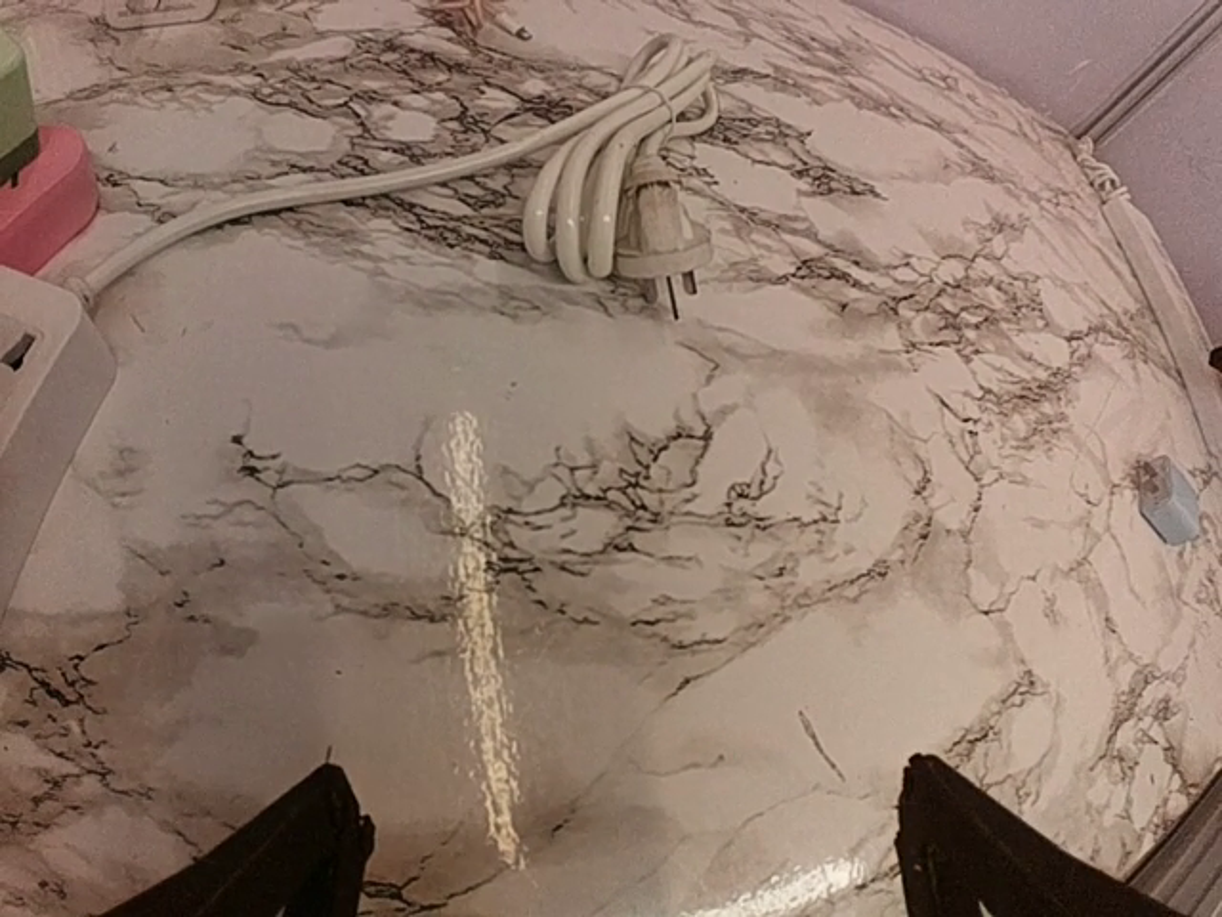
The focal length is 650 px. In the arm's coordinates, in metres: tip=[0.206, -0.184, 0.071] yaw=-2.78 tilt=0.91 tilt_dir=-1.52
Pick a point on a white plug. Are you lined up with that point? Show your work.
White plug: at (663, 247)
Going straight down, the gripper lands at: (534, 782)
Offset right in the picture ~ 0.026 m
Offset up in the picture ~ 0.153 m
Picture right, in the arm's axes = (cos(yaw), sin(yaw)) = (cos(-2.78), sin(-2.78)) = (-0.935, -0.354)
Picture up, in the arm's axes = (-sin(yaw), cos(yaw)) = (0.354, -0.935)
Move = offset right * picture right + offset up * picture up = 0.026 * (-0.935, -0.354) + 0.153 * (0.354, -0.935) = (0.030, -0.152) m
Target = tip + move = (0.206, -0.184) + (0.030, -0.152) = (0.236, -0.336) m
Length of the move = sqrt(0.030**2 + (-0.152)**2) = 0.155 m
Lined up (within 0.02 m)? 0.155 >= 0.02, so no
